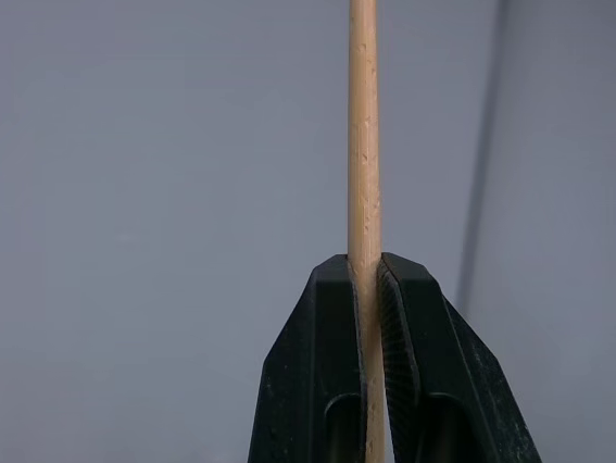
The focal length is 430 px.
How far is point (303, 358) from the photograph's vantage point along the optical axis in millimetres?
65

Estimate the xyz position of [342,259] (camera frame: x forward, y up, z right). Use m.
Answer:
(0.096, -0.006, 0.008)

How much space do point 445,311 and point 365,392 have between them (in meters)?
0.021

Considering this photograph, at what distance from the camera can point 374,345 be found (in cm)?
8.8

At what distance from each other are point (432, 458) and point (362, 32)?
0.093 metres

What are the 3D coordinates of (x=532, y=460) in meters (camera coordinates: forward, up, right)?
(0.054, -0.030, 0.030)

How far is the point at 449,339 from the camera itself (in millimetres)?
67

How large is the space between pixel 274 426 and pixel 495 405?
1.24 inches

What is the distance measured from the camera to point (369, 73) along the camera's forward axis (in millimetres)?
103

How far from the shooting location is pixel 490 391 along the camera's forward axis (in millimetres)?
61

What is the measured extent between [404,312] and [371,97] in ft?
0.182

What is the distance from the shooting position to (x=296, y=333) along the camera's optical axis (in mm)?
70

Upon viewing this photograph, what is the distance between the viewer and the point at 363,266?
93mm

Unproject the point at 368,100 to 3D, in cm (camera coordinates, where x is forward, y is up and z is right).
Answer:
(10.2, 3.1, 1.5)

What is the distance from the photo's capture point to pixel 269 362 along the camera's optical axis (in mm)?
67

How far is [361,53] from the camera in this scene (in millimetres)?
103
